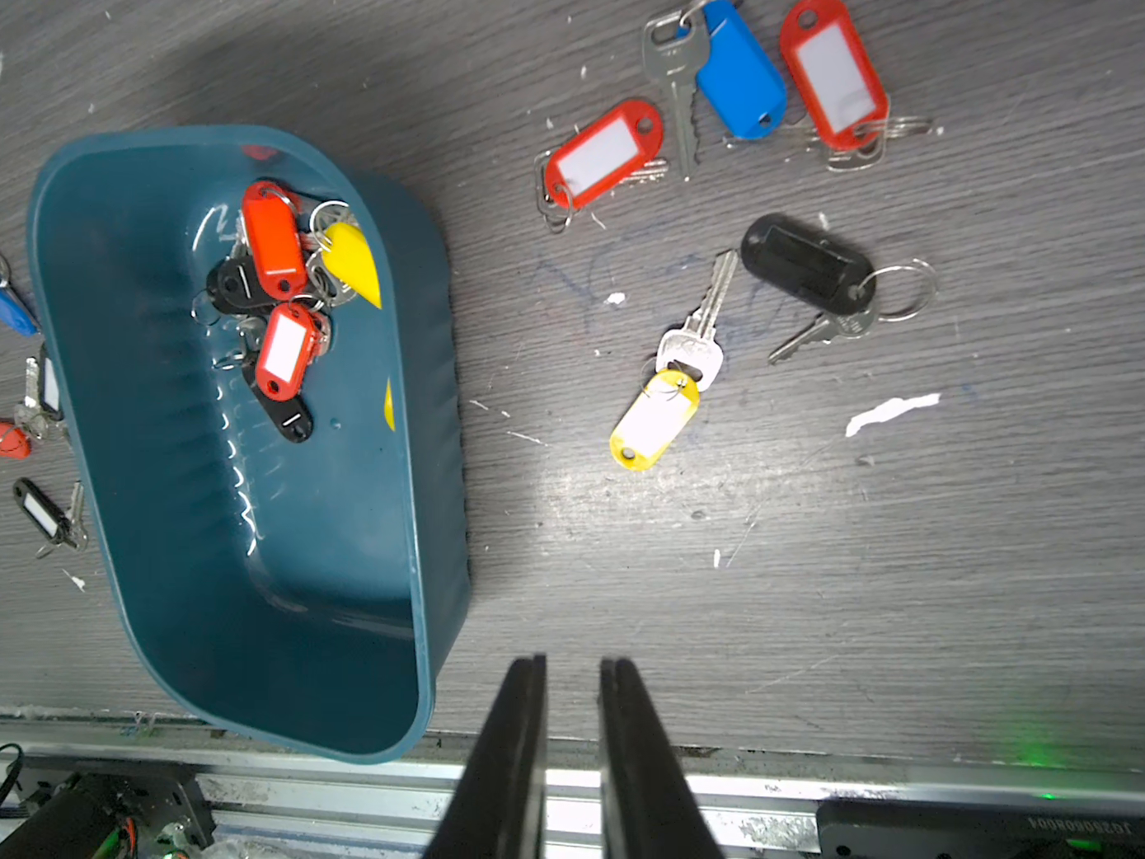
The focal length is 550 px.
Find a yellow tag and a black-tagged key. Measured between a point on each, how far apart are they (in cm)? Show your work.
Yellow tag: pixel (664, 407), depth ≈ 23.0 cm
Black-tagged key: pixel (795, 255), depth ≈ 20.3 cm
Gap across the image ≈ 7.0 cm
Depth gap = 23.0 - 20.3 = 2.7 cm
Straight-line distance = sqrt(gap across the image^2 + depth gap^2) = sqrt(7.0^2 + 2.7^2) = 7.5 cm
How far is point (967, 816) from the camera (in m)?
0.235
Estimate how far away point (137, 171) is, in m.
0.218
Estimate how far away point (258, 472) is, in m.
0.298
